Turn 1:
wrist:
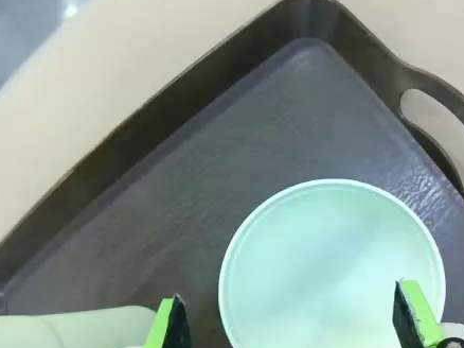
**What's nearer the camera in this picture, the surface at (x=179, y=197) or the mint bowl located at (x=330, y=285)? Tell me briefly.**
The mint bowl located at (x=330, y=285) is the nearer one.

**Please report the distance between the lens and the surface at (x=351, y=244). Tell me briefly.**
It's 21.4 centimeters away.

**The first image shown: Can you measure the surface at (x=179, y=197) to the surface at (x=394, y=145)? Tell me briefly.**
Roughly 14.8 centimeters in a straight line.

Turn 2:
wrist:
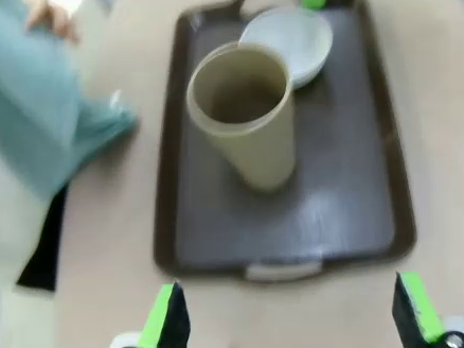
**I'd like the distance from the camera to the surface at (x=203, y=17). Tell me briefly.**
It's about 56.6 centimeters away.

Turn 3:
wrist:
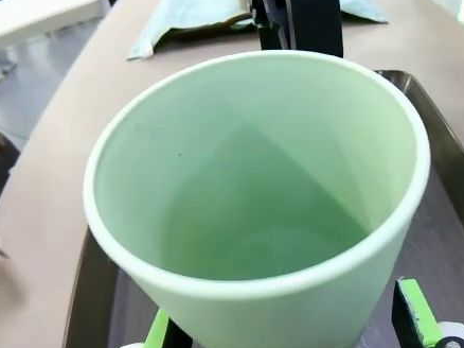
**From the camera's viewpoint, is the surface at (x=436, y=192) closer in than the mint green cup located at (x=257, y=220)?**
no

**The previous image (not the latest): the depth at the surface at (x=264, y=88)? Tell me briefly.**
It's roughly 37.0 centimeters from the lens.

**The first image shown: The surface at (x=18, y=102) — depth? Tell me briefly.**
The surface at (x=18, y=102) sits about 33.1 centimeters away.

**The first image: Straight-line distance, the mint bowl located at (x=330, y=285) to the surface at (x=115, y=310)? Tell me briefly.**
Estimated: 13.6 centimeters.

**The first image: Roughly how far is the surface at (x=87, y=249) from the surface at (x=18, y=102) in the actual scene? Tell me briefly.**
About 16.7 centimeters apart.

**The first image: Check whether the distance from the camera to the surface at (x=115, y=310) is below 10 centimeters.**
no

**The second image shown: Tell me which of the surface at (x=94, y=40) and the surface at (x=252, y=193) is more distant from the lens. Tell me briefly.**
The surface at (x=94, y=40), it's more distant.

